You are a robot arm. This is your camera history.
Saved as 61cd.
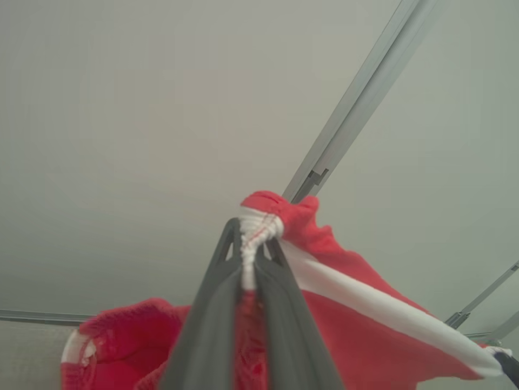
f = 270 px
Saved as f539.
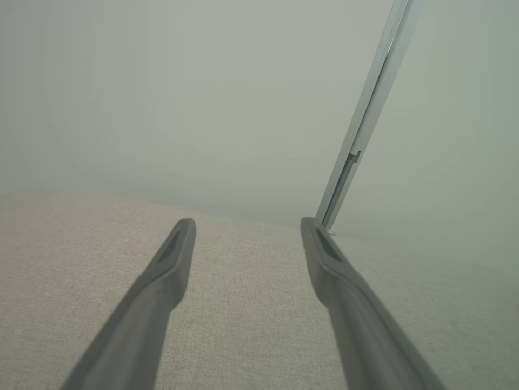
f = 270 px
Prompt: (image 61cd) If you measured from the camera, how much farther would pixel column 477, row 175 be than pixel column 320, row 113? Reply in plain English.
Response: by 18.3 cm

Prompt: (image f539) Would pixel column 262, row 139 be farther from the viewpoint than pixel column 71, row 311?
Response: yes

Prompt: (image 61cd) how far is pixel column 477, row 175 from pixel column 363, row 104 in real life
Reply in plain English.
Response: Straight line: 37.0 cm.

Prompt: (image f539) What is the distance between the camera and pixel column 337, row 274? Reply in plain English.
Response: I'd estimate 7.6 cm.

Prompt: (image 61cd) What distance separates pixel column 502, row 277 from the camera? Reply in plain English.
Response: Roughly 91.1 cm from the viewpoint.

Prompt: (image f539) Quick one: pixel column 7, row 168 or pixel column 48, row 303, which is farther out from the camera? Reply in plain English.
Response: The farther one is pixel column 7, row 168.

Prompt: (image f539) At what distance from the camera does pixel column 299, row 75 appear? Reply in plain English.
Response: About 65.8 cm from the camera.

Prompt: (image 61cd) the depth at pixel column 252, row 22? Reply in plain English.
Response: I'd say 31.2 cm.

